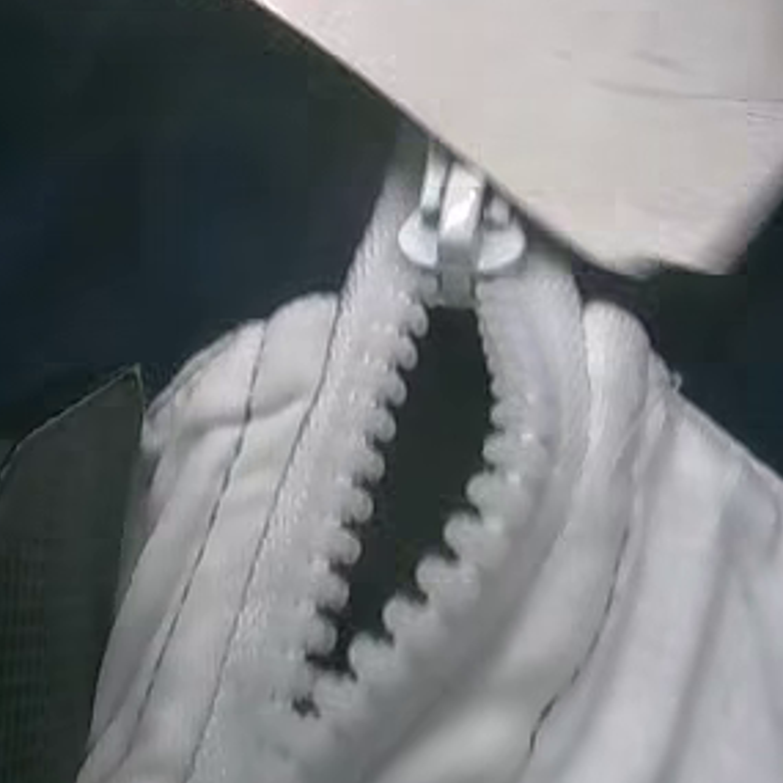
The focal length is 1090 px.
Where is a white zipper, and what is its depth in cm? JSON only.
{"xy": [281, 770], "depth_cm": 7.9}
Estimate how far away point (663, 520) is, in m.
0.089
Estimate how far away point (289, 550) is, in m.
0.088
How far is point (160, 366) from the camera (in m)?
0.105
